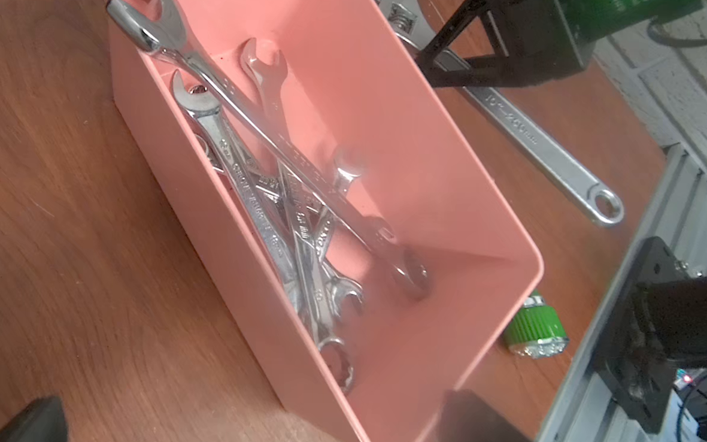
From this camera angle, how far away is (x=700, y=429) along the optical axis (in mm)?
470

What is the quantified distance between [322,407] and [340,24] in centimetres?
21.3

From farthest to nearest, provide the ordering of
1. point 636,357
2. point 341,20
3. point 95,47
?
point 636,357 → point 341,20 → point 95,47

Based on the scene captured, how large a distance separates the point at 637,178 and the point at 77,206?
2.040 feet

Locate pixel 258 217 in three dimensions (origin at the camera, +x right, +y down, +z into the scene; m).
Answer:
(-0.061, -0.002, 0.247)

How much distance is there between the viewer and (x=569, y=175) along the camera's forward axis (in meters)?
0.325

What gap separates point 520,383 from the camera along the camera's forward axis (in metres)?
0.351

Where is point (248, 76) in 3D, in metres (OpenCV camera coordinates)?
(-0.076, -0.098, 0.274)

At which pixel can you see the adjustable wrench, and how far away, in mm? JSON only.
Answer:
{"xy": [536, 142], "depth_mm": 322}

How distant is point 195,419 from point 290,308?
98 millimetres

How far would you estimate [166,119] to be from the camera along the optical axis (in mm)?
162

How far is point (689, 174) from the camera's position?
0.672 meters

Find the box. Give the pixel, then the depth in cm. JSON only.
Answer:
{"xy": [406, 121], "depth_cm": 26.8}

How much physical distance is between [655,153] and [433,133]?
0.508 meters

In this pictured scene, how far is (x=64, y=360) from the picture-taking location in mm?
176

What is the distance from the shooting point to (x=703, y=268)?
0.590 m

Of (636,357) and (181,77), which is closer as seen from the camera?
(181,77)

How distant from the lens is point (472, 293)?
0.265 metres

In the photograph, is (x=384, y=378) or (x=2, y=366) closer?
(x=2, y=366)
